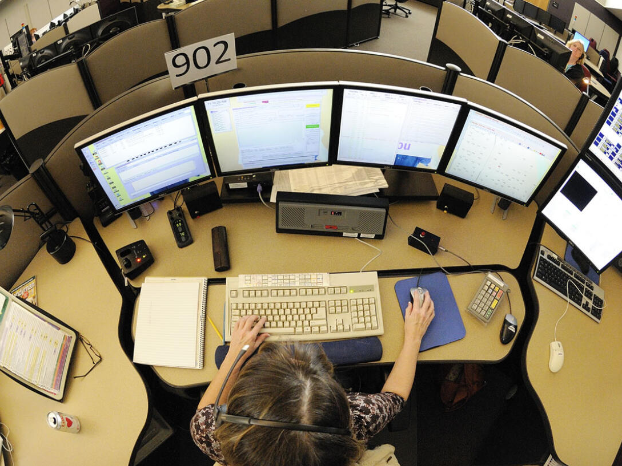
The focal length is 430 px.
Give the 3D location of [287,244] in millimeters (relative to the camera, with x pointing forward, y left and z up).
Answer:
(1735, 96, -47)

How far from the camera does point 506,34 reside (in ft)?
9.25

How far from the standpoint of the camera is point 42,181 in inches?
63.9

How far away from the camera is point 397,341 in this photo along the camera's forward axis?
1.48 metres

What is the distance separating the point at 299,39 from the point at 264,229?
2.81m

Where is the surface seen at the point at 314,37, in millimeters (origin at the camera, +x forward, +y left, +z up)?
(4106, -32, 1877)

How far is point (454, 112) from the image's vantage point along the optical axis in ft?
5.10

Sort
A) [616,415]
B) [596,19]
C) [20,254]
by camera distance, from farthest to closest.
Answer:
[596,19], [20,254], [616,415]

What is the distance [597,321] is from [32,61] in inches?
135

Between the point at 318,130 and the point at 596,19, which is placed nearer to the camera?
the point at 318,130

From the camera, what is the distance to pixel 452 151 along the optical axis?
1683 millimetres

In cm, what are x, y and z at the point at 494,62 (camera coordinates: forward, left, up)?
(247, -106, 99)

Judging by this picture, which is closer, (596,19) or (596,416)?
(596,416)

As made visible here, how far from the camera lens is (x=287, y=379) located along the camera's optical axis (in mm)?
1007

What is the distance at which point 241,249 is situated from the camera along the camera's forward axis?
5.60ft

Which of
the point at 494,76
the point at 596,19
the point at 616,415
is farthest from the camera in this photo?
the point at 596,19

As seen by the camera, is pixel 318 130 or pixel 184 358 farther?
pixel 318 130

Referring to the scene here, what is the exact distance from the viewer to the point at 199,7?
10.1ft

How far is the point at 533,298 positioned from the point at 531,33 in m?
1.82

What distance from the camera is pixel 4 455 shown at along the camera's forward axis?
128 centimetres

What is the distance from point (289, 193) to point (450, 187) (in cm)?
68

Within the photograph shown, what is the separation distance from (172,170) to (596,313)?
1639mm

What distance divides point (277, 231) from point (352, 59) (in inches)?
37.7
